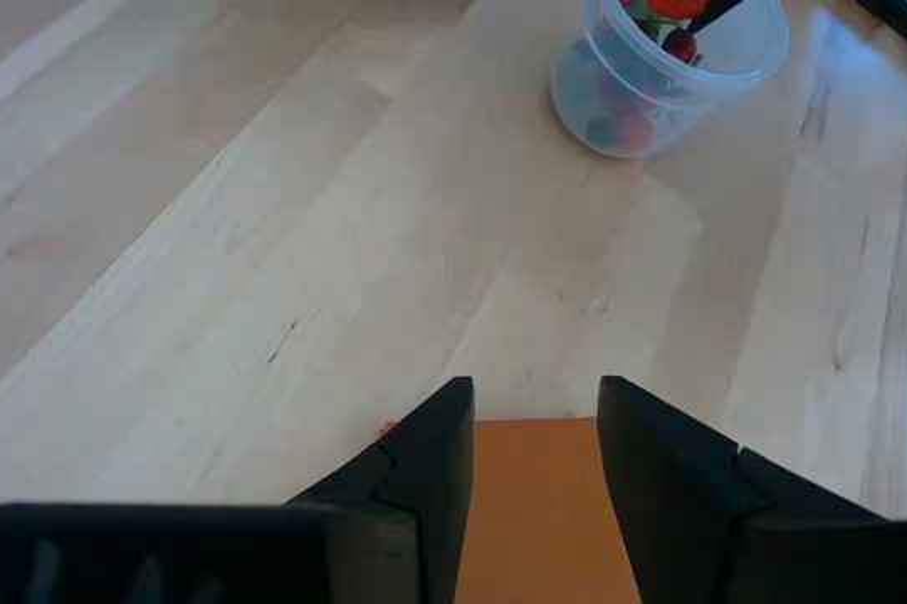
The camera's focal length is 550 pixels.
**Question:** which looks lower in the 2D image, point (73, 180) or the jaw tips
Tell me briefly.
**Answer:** The jaw tips are lower in the 2D image.

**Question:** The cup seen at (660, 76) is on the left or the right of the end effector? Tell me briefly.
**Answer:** Confirmed: right.

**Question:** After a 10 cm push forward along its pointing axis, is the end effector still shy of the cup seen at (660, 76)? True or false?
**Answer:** true

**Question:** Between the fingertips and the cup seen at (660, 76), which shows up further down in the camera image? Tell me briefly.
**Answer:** The fingertips are further down in the camera image.

